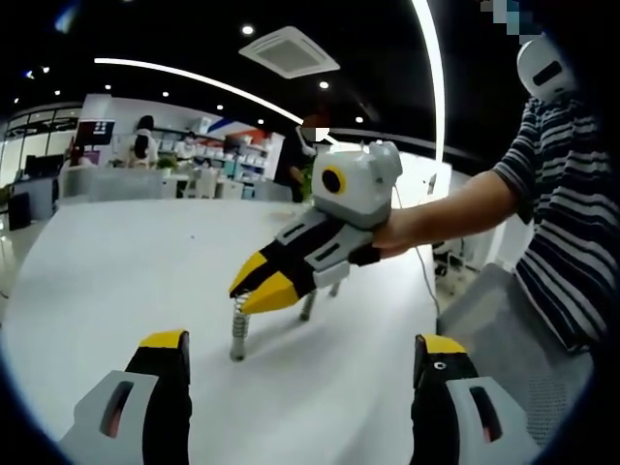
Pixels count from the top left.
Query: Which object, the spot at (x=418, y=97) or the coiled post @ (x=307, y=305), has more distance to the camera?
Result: spot at (x=418, y=97)
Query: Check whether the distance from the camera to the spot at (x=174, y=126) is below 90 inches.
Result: No
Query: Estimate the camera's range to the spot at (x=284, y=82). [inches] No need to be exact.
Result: 120
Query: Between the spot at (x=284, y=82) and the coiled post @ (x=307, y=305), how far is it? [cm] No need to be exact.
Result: 415
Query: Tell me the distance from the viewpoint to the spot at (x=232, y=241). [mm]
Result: 536
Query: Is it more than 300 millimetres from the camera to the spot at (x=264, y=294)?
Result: No
